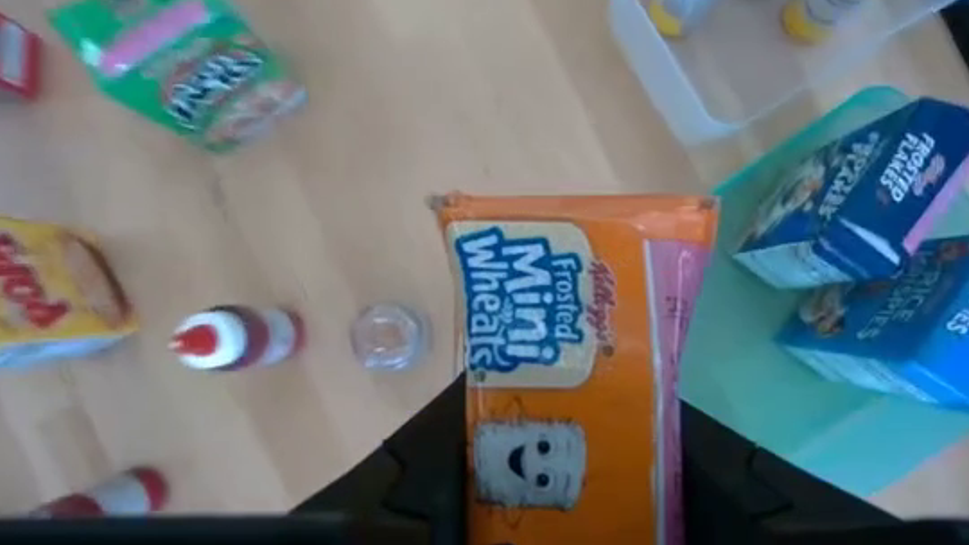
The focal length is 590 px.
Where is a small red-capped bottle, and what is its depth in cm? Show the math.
Pixel: (234, 337)
Opposite edges: (237, 307), (237, 370)
Apparent size = 370 - 307 = 63 px
Physical size: about 3.2 cm
Distance = focal length * physical size / apparent size = 590 * 3.2 / 63 = 30.0 cm
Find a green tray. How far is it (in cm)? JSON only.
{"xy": [855, 434], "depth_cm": 37.4}
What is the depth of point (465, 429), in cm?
8.0
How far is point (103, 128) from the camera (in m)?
0.38
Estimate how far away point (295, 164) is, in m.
0.38
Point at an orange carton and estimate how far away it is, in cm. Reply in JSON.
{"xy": [26, 296], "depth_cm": 29.7}
